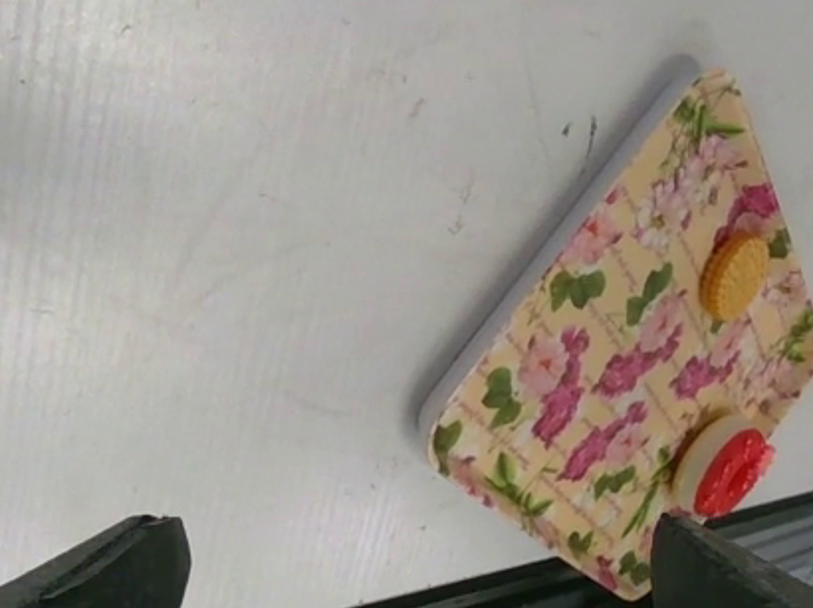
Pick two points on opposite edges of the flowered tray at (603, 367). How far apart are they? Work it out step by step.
True span ≈ 21.5 cm
Opposite edges: (515, 520), (772, 192)
Apparent span = √((772 - 515)² + (520 - 192)²) = 417 px
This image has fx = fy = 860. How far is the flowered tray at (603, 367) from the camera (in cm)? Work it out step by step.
Distance = focal length · true span / apparent span = 860 · 21.5 / 417 = 44.3 cm
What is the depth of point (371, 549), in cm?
40.3
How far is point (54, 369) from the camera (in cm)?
26.2
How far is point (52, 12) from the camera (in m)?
0.215
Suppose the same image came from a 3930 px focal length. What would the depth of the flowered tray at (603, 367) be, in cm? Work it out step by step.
Distance = focal length · true span / apparent span = 3930 · 21.5 / 417 = 202.6 cm
